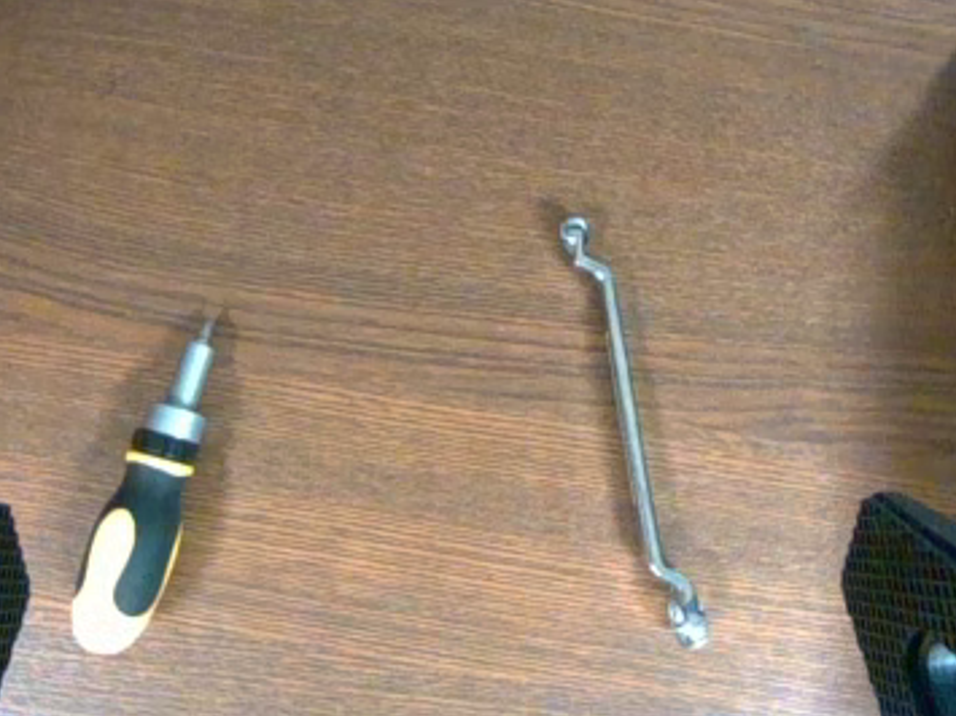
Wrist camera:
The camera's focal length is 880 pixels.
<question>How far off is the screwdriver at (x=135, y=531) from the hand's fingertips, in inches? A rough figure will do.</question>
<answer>9</answer>
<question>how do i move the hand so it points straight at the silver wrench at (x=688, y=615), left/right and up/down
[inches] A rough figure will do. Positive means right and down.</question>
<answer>4, 7</answer>
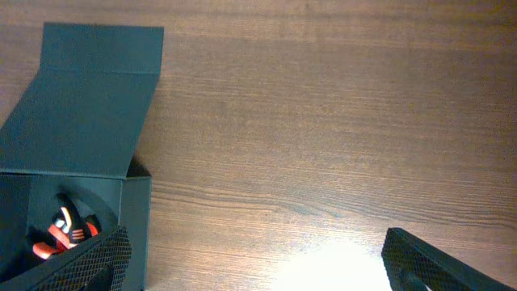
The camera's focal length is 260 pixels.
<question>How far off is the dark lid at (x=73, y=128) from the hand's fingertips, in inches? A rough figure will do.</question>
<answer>15</answer>
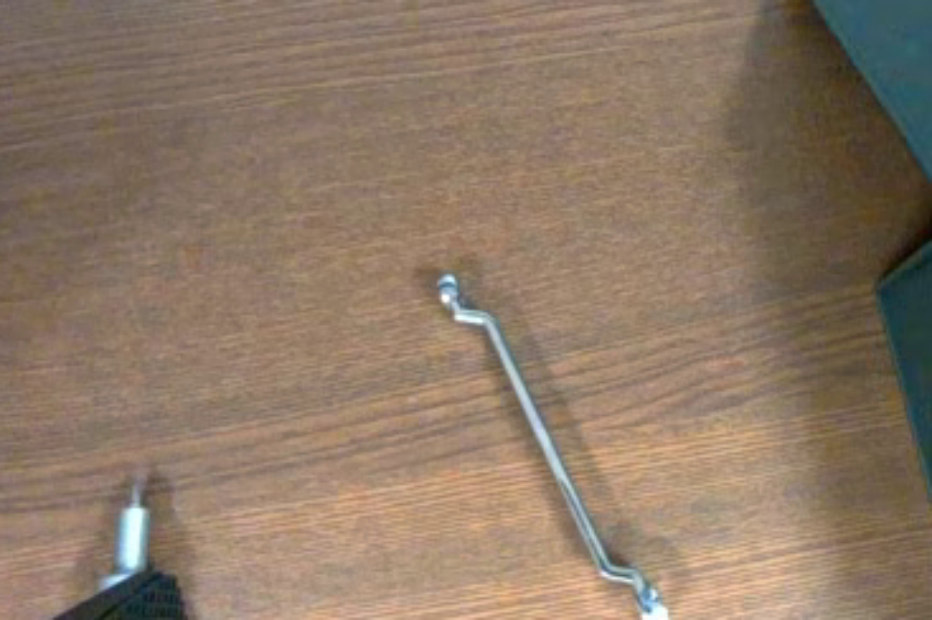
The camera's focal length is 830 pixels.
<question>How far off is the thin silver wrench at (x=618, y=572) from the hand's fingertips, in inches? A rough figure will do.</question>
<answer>9</answer>
